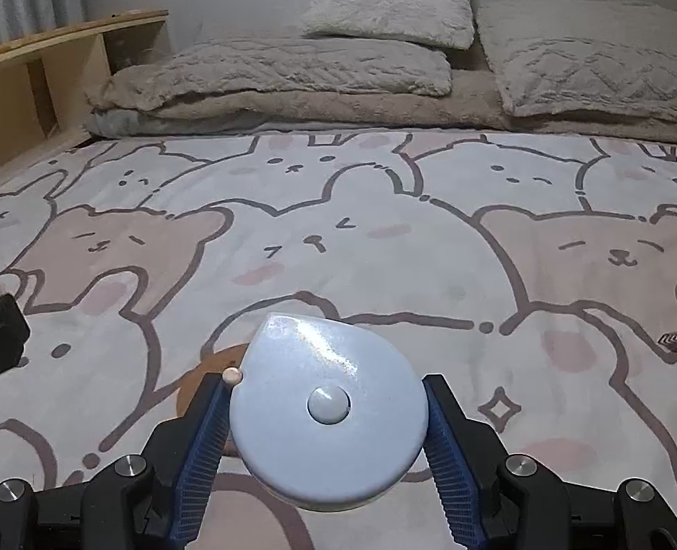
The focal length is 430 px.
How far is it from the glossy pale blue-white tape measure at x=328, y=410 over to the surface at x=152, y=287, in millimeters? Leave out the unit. 350
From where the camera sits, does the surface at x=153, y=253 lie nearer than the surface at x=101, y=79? yes
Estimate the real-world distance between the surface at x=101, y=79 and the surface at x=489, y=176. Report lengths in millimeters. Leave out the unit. 983
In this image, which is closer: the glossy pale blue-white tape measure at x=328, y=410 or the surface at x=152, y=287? glossy pale blue-white tape measure at x=328, y=410
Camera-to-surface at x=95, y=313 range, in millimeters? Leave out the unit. 367
